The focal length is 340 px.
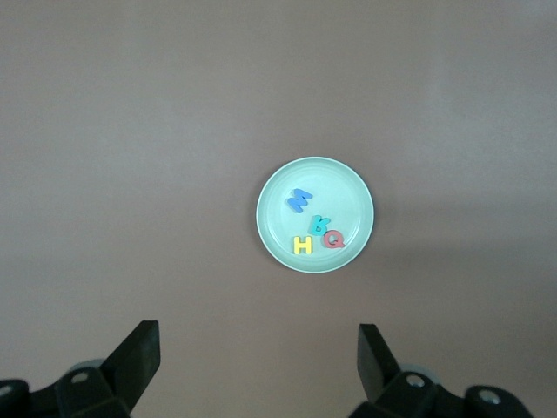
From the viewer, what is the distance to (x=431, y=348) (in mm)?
625

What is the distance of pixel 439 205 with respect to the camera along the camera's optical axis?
597 millimetres

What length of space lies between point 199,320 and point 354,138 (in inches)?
17.01

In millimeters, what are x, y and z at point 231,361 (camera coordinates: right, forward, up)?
(-95, 633, -281)

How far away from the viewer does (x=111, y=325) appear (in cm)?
62.8

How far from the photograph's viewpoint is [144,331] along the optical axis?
13.6 centimetres

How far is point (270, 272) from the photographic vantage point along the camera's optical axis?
0.614 metres

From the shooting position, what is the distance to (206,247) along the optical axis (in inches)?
24.02

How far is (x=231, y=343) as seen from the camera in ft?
2.065

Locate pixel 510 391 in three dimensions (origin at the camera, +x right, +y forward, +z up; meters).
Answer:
(0.434, 0.633, -0.338)

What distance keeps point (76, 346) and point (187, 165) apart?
0.404 m

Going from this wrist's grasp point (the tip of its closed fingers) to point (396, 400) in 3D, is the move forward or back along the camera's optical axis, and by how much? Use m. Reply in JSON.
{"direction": "back", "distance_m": 0.069}

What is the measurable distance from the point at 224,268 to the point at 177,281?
0.092 meters

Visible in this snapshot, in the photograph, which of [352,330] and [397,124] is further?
[352,330]

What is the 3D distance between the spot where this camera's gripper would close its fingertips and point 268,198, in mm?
433

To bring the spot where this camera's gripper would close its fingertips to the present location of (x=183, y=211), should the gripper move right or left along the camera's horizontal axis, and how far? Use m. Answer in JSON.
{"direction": "left", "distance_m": 0.165}

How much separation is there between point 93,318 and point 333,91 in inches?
23.67

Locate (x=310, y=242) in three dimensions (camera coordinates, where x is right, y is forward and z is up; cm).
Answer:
(5.1, 59.9, -5.2)

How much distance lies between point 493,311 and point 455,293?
3.19 inches

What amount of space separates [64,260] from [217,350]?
326 mm

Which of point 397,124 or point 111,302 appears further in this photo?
point 111,302

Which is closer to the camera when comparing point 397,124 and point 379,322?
point 397,124

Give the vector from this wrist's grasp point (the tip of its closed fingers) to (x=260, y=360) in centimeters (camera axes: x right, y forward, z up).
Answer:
(-2.8, 46.8, -21.6)

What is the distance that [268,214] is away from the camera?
59.5 centimetres

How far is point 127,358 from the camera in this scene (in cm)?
11.8
